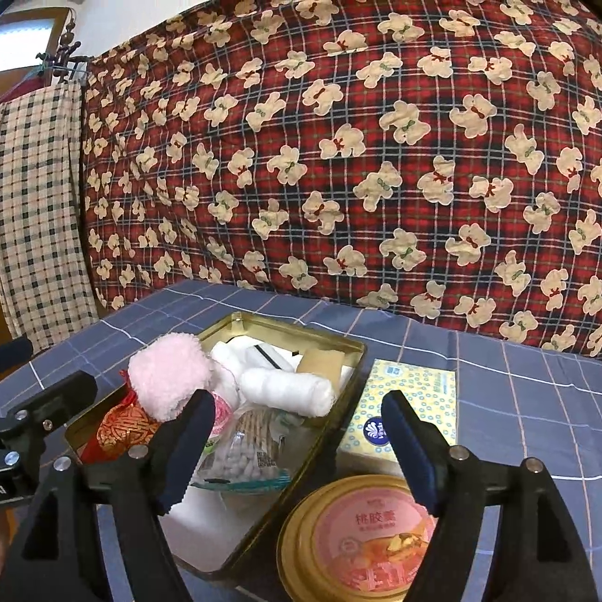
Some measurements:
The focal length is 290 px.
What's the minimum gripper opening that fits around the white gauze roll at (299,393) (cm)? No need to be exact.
3

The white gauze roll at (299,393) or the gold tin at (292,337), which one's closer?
white gauze roll

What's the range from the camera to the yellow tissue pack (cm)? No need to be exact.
19

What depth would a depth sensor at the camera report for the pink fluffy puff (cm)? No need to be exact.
21

